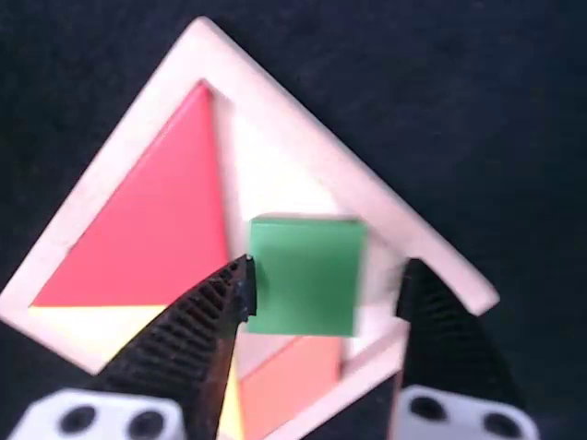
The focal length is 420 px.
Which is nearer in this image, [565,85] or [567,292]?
[565,85]

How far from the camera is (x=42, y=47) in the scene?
0.116 meters

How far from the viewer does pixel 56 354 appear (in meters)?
0.160

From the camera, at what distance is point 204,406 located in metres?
0.085

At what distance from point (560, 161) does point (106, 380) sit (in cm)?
13.3

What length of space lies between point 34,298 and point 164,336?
0.253ft

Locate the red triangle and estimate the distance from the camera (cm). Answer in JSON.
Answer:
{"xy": [147, 210], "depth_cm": 12.9}

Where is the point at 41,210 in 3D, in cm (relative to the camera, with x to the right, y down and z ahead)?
(-8.1, -0.3, 13.6)

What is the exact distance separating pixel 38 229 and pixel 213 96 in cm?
7.5

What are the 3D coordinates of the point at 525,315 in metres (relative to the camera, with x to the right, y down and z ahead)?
(0.081, 0.034, 0.144)

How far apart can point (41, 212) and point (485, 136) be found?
0.461ft

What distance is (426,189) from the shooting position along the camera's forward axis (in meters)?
0.129

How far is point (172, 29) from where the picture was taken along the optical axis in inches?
4.47

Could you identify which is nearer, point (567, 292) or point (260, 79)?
point (260, 79)

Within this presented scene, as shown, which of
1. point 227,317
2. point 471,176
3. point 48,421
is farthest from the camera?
point 471,176

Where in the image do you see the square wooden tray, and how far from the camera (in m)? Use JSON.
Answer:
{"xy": [275, 101], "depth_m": 0.114}

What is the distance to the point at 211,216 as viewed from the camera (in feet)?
0.422

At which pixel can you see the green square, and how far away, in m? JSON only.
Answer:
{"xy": [305, 274], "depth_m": 0.129}

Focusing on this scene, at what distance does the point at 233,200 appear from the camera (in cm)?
13.0

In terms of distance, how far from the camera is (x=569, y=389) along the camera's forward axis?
156mm
